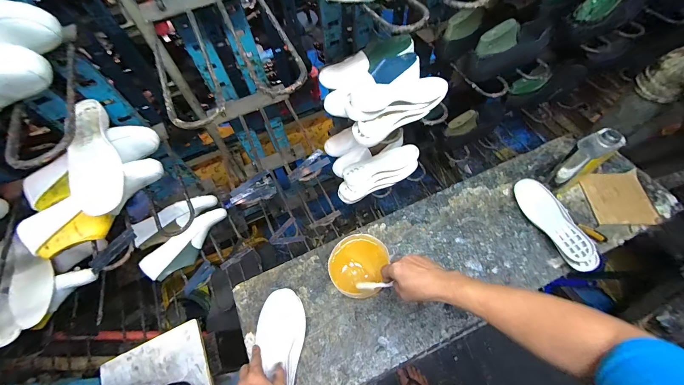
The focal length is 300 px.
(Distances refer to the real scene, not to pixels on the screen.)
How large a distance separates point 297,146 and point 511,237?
67.2 centimetres

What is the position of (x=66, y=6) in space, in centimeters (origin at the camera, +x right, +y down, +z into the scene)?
(-82.4, -55.6, 88.6)

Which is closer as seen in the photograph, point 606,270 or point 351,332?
point 351,332

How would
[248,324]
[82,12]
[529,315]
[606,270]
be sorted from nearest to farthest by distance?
[529,315], [248,324], [82,12], [606,270]

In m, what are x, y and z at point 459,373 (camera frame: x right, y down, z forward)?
(0.494, 0.763, 1.251)

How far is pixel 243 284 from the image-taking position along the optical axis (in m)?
0.795

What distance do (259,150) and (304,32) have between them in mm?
671

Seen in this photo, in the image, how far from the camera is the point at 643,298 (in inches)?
47.85

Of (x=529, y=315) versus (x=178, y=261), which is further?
(x=178, y=261)

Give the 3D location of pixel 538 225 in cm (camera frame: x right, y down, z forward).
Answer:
(51.7, 8.5, 77.9)

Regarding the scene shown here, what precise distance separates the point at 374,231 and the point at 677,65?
2.936 ft

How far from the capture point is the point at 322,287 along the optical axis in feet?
2.546

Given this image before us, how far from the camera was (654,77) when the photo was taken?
819 mm

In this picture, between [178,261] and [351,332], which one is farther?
[178,261]

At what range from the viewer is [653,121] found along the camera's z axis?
881 mm

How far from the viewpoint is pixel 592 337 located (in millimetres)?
378

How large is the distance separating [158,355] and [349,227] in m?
0.973

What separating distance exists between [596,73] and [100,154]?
55.46 inches

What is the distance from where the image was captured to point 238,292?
2.578 ft

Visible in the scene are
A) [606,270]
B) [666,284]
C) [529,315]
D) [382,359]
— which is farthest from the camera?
[606,270]

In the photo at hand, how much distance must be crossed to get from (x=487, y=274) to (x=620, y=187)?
458mm

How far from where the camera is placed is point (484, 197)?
86.3 cm

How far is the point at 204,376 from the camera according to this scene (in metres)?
0.860
